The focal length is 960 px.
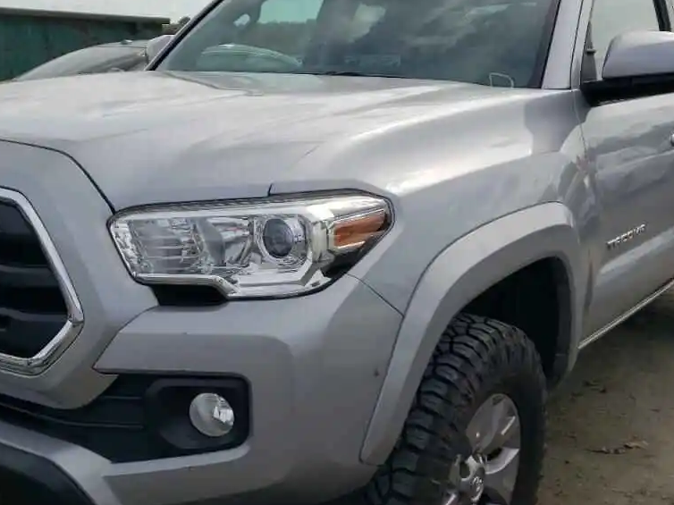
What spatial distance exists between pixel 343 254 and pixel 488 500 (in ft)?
3.05

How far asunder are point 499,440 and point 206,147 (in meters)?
1.06

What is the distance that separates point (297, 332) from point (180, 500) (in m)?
0.41

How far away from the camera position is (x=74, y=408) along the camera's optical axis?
6.30 feet

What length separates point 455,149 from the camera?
7.53 feet

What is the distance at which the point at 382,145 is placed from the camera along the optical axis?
6.92ft

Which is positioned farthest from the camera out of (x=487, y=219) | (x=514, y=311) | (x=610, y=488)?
(x=610, y=488)

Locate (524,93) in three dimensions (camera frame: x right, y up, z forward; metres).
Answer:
(0.52, 0.44, 2.72)

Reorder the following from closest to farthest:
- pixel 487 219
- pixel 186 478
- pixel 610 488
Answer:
pixel 186 478 → pixel 487 219 → pixel 610 488

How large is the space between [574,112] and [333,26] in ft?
3.01

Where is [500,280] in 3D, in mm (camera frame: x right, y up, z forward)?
(393, -68, 2335)

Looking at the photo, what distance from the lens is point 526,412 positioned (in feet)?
8.21

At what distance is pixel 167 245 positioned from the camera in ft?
6.13

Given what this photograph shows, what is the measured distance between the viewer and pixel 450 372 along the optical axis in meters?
2.14

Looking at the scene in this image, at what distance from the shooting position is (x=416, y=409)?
2.11 m

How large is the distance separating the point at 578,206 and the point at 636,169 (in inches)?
21.5

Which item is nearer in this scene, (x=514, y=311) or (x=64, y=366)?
(x=64, y=366)

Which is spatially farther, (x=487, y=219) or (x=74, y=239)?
(x=487, y=219)

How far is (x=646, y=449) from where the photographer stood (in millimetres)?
3679

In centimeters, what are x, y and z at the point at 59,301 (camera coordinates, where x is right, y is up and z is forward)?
(-55, -10, 189)

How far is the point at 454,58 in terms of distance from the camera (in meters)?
2.98

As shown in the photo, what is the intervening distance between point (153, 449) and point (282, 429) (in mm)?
269

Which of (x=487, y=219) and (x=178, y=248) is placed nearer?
(x=178, y=248)
